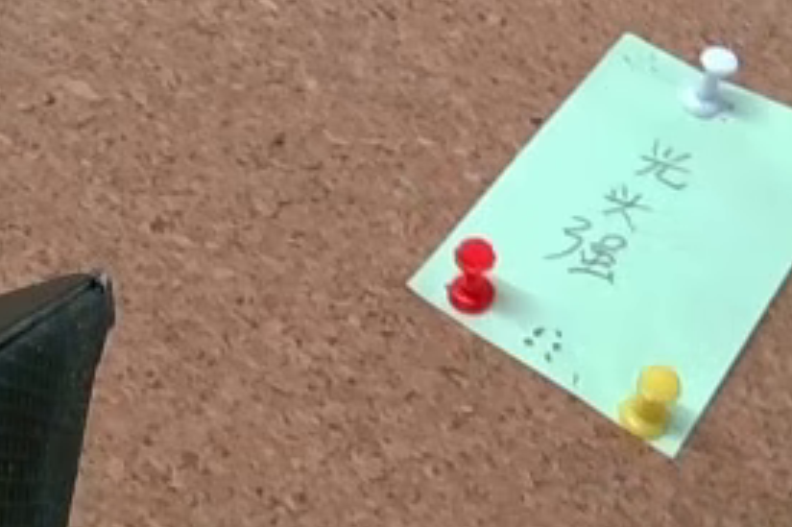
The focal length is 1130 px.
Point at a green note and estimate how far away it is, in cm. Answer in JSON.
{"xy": [637, 237], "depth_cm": 19.5}
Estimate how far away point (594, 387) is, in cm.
17.7
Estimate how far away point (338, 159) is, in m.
0.202
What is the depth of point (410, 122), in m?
0.209
